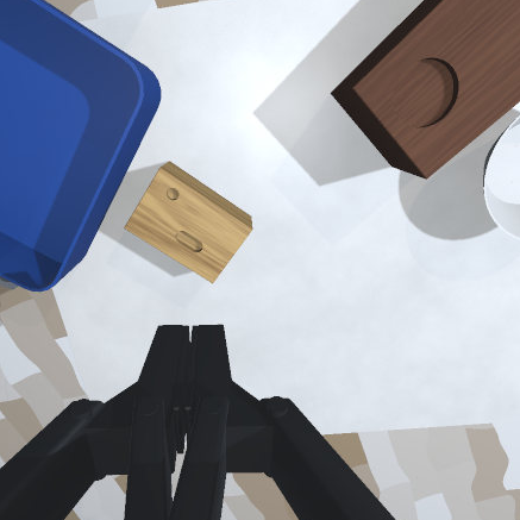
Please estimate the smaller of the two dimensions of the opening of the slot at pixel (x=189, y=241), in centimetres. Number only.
0.9
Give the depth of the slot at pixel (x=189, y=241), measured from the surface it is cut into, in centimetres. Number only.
0.5
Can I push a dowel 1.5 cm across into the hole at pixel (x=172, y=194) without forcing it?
No
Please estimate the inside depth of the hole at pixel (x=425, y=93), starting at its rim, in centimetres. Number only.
0.5
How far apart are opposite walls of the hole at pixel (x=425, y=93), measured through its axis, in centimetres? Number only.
3.2
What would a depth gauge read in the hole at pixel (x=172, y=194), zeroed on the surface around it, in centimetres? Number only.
0.4
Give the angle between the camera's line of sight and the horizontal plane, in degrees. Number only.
68
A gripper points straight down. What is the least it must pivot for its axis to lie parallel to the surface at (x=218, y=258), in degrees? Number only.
90
